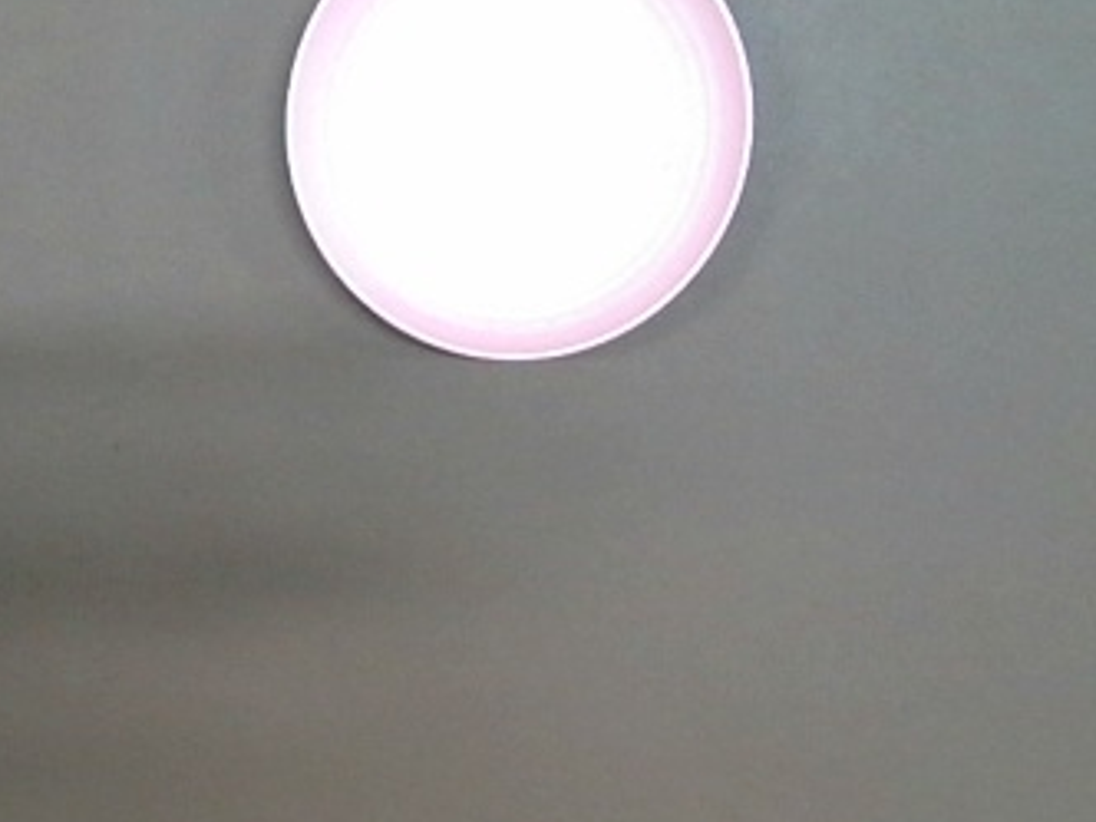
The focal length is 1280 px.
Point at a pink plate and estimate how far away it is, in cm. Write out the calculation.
Pixel: (519, 90)
Edge pixels: (288, 120), (751, 120)
Apparent size = 751 − 288 = 463 px
Physical size ≈ 19.5 cm
Depth = focal length × physical size ÷ apparent size = 1280 × 19.5 ÷ 463 = 53.9 cm
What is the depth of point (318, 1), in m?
0.549
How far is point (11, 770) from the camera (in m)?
0.644
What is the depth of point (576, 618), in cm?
61.0
